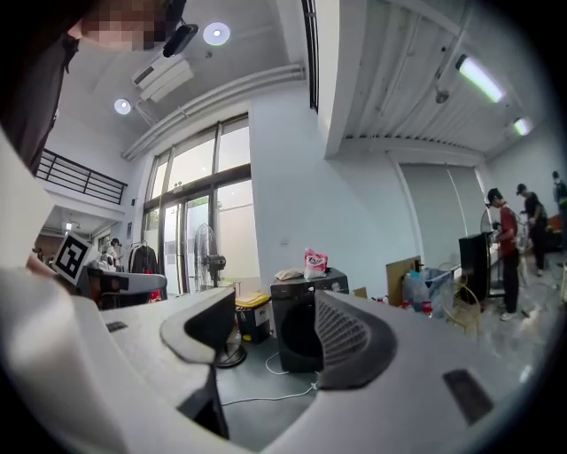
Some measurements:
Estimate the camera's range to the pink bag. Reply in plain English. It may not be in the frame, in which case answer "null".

The range from the camera to the pink bag is 3.5 feet.

